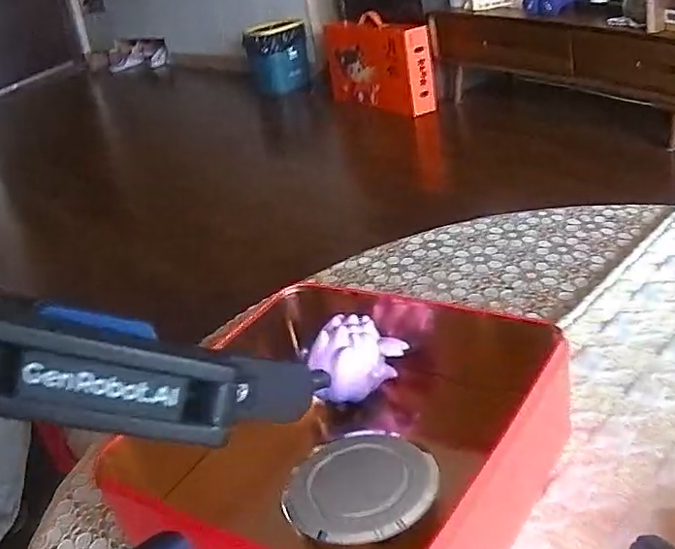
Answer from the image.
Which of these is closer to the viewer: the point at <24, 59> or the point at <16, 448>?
The point at <16, 448> is closer.

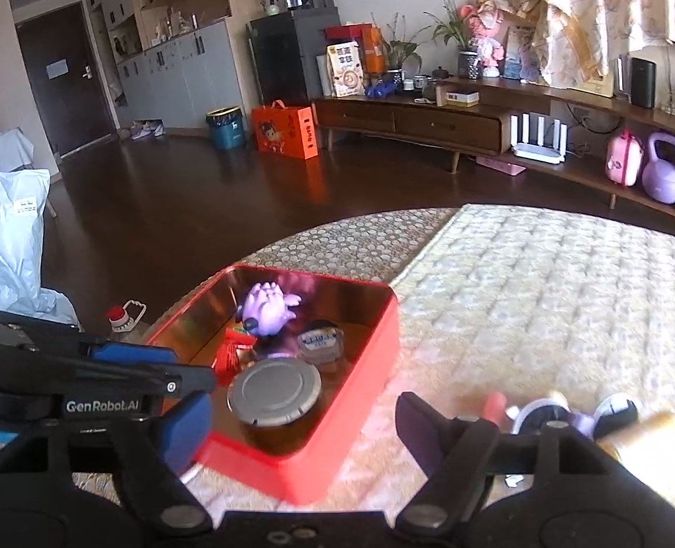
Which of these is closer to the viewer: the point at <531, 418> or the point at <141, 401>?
The point at <141, 401> is closer.

